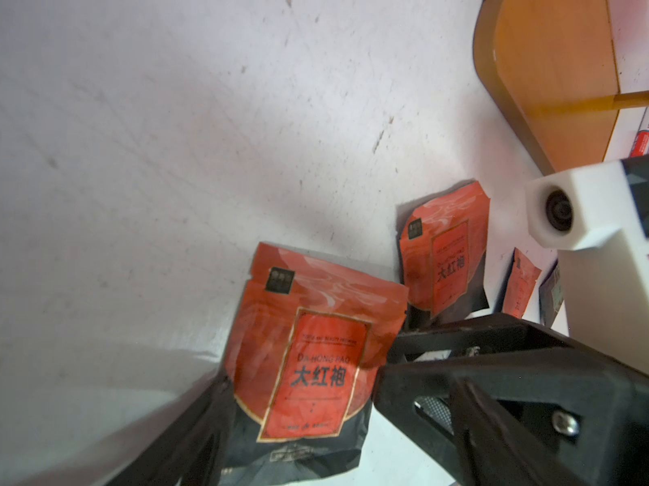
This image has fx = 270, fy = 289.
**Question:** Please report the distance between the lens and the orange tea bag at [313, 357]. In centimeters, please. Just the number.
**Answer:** 11.1

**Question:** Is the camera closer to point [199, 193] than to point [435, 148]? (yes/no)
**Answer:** Yes.

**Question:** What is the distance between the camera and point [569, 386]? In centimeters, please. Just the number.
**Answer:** 8.7

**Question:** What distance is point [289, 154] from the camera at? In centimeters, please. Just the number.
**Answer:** 9.2

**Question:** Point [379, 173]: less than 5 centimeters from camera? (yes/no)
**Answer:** No.

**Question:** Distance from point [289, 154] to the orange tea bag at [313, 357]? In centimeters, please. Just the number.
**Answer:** 7.4

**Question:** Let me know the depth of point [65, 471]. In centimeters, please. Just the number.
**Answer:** 7.8

